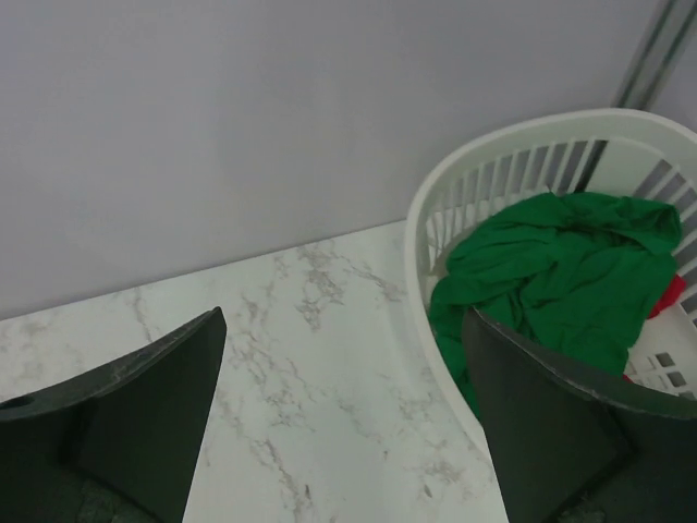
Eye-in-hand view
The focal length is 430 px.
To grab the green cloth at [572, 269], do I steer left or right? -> right
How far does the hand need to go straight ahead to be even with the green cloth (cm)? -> 21.3
